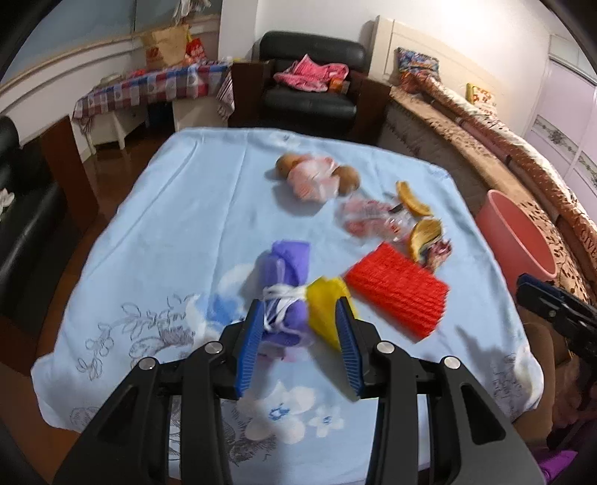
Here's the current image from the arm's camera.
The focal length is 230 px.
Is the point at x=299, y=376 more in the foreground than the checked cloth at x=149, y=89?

yep

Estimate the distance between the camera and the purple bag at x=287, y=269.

About 17.5cm from the camera.

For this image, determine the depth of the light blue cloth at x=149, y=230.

Its depth is about 20.6cm.

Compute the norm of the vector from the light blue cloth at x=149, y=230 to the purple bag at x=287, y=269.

Around 15.6cm.

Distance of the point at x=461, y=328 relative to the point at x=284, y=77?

They're about 151.2cm apart.

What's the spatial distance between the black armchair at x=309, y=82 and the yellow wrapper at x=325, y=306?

Looks like 145.9cm.

